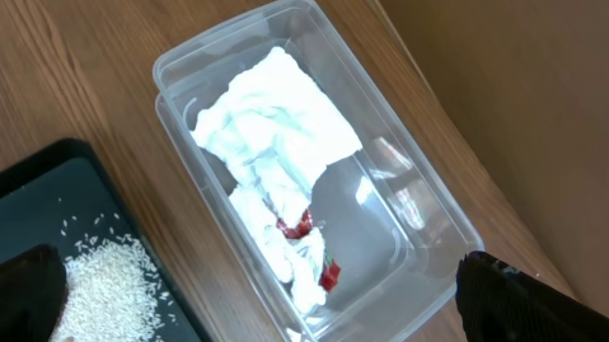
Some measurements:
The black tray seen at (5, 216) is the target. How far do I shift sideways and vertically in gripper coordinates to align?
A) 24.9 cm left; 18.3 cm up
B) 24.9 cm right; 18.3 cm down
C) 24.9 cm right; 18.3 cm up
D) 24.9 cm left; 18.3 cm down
D) 24.9 cm left; 18.3 cm down
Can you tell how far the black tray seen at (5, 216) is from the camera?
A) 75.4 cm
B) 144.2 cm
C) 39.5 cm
C) 39.5 cm
